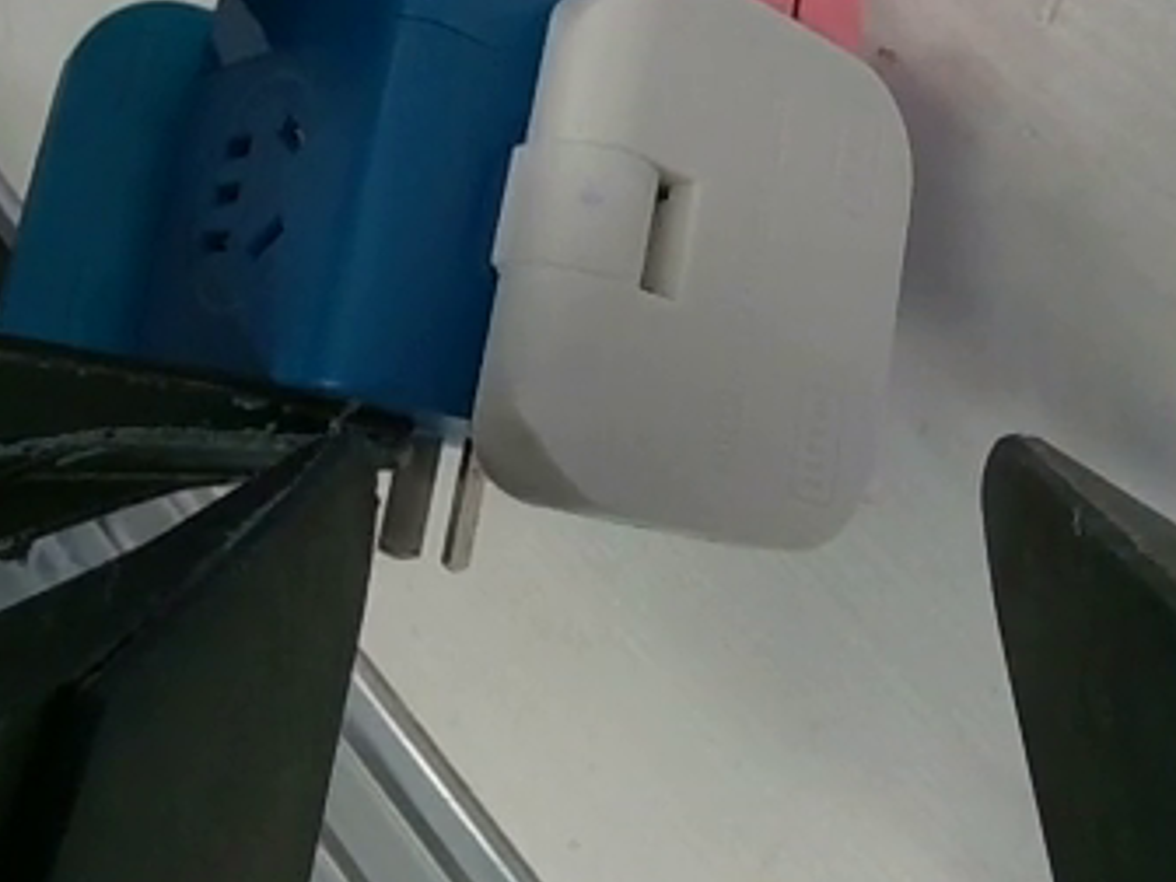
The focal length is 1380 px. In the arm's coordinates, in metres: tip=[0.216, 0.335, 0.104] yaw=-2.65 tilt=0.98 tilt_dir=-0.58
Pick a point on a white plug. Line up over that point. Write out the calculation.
White plug: pixel (694, 250)
Where the gripper would land: (739, 455)
Offset right in the image: about -0.003 m
Offset up in the image: about 0.023 m
Image right, in the arm's axes = (cos(yaw), sin(yaw)) = (cos(-2.65), sin(-2.65)) = (-0.882, -0.472)
Image up, in the arm's axes = (-sin(yaw), cos(yaw)) = (0.472, -0.882)
Move = offset right * image right + offset up * image up = -0.003 * (-0.882, -0.472) + 0.023 * (0.472, -0.882) = (0.014, -0.019) m
Goal = tip + move = (0.216, 0.335) + (0.014, -0.019) = (0.230, 0.316) m
Length of the move = sqrt(0.014^2 + (-0.019)^2) = 0.024 m
Lined up before the move (within 0.02 m)? 0.024 >= 0.02, so no
